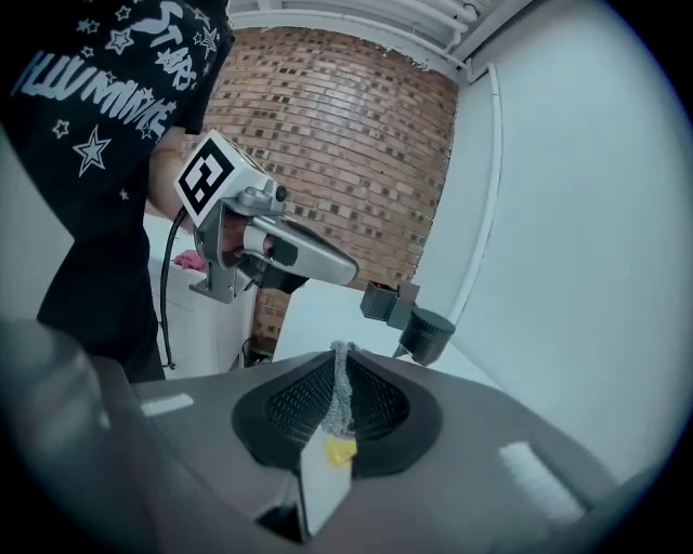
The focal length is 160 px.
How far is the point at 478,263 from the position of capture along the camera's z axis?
513 mm

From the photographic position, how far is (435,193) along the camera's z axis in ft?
2.687

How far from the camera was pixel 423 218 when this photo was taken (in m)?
0.849

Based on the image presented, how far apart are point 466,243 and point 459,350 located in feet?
1.399

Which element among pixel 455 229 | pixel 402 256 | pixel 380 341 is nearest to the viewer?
pixel 380 341

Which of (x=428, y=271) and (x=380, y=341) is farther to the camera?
(x=428, y=271)

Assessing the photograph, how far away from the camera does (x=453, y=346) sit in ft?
1.634

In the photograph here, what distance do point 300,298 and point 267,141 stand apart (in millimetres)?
798

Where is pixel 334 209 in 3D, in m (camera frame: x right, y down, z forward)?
(-0.058, -0.315, 0.785)

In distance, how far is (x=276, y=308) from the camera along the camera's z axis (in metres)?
0.877

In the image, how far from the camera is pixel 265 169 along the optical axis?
0.688 m

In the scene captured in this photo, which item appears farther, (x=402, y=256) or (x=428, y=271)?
(x=402, y=256)

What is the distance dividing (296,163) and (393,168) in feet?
1.646

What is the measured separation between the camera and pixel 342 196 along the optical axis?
774 mm

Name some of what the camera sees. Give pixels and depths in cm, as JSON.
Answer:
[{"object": "thin grey textured cloth", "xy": [341, 392], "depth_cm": 9.4}]

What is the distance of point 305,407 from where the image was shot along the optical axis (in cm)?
7.2

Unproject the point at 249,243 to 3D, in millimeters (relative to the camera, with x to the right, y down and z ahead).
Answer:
(-79, -23, 123)

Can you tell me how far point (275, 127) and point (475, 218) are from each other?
1043mm
